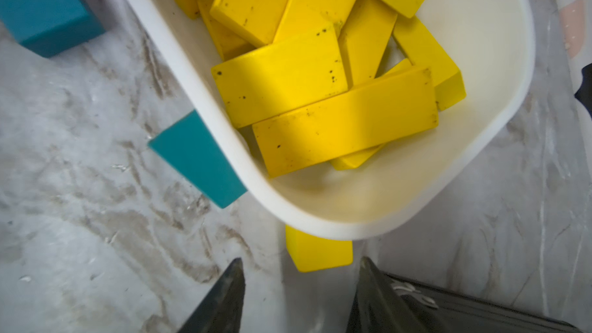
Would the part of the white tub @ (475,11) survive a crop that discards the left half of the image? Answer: Yes
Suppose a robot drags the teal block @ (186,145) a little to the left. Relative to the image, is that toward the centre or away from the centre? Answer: Away from the centre
